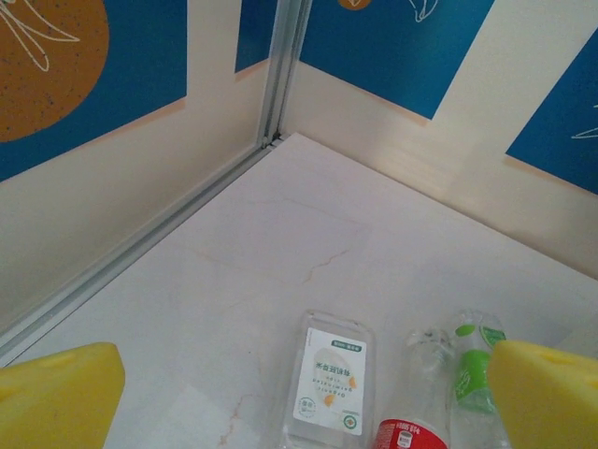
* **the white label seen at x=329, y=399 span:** 83 mm
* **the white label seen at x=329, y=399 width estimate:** 59 mm
